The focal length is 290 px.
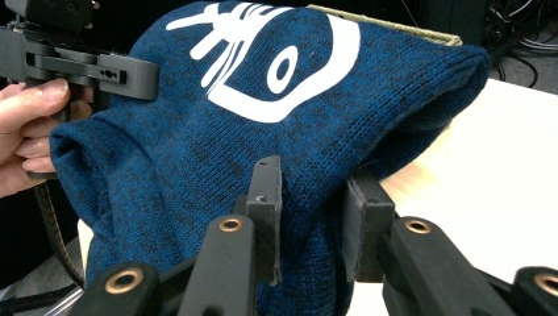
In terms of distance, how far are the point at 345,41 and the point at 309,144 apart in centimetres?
4.2

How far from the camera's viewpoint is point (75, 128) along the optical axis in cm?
16.9

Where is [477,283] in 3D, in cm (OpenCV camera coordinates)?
(3.5, 2.2, 5.0)

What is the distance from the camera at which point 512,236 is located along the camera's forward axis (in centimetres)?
26.4

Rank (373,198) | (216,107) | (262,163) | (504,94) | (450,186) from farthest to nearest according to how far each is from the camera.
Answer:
(504,94)
(450,186)
(216,107)
(262,163)
(373,198)

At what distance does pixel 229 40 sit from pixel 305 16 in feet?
0.182

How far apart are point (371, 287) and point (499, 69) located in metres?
1.392

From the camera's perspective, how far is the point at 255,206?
2.80 inches

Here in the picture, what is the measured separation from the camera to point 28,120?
192 millimetres

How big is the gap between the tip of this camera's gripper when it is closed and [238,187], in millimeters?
26

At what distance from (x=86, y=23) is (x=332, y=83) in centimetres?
24.1

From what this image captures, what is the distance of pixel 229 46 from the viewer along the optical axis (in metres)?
0.164

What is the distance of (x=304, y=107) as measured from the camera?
0.325 ft

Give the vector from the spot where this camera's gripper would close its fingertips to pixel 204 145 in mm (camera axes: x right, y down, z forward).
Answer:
(-43, -12, 21)

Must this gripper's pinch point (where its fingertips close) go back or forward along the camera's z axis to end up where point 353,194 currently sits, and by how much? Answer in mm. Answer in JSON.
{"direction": "back", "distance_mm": 34}

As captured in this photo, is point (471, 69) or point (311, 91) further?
point (311, 91)

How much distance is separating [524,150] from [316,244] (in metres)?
0.351

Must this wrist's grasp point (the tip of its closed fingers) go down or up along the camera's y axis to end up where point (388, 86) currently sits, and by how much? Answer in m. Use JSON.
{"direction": "up", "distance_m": 0.027}

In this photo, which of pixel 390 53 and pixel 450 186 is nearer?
pixel 390 53

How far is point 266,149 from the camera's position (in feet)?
0.362

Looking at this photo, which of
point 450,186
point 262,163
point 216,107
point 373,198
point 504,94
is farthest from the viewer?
point 504,94

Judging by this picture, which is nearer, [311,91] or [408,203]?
[311,91]

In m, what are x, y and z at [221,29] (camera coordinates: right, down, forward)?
(-0.034, -0.078, 0.173)

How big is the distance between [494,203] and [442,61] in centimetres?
28.3

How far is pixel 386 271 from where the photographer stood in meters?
0.071

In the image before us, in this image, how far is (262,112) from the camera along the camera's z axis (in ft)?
0.393

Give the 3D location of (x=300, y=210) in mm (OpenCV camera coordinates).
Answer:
(7, 16, 86)
